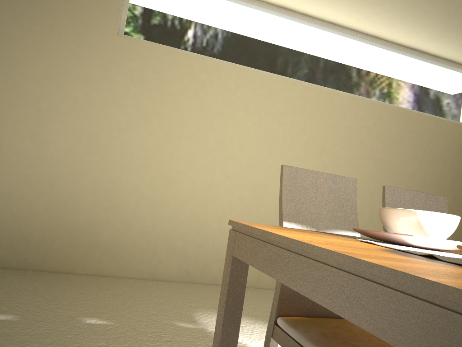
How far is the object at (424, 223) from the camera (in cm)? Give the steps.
Edge pixels: (379, 217), (457, 227)
Physical size ≈ 24.4 cm
Apparent size = sqrt((457 - 379)^2 + (227 - 217)^2) = 79 px
Focal length ≈ 400 px
Distance = focal length * physical size / apparent size = 400 * 24.4 / 79 = 123.5 cm
